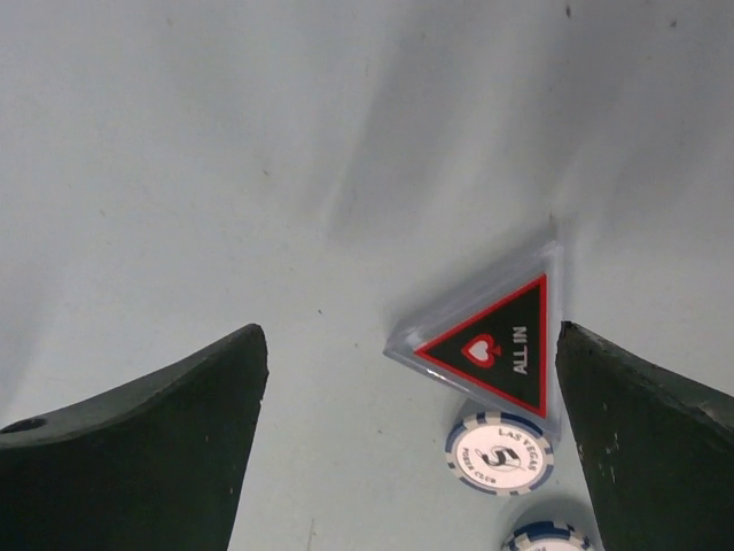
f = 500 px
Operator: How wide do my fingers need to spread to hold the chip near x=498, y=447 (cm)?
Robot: 4.0 centimeters
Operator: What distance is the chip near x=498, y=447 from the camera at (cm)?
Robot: 18.3 centimeters
